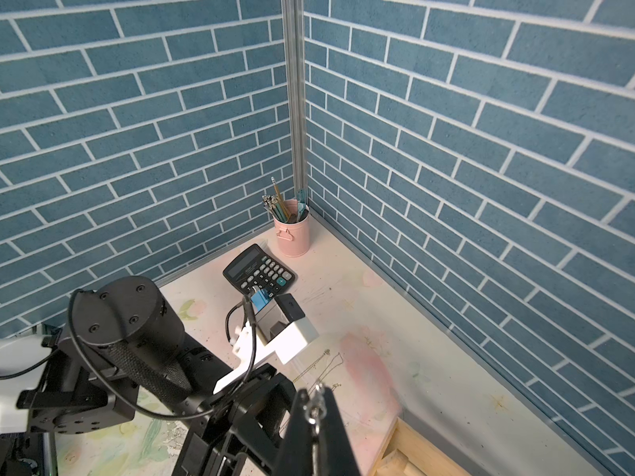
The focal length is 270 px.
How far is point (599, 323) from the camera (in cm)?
37.1
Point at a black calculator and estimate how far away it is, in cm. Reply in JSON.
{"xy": [253, 270], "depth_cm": 67.8}
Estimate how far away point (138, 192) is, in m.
0.587
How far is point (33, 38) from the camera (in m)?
0.380
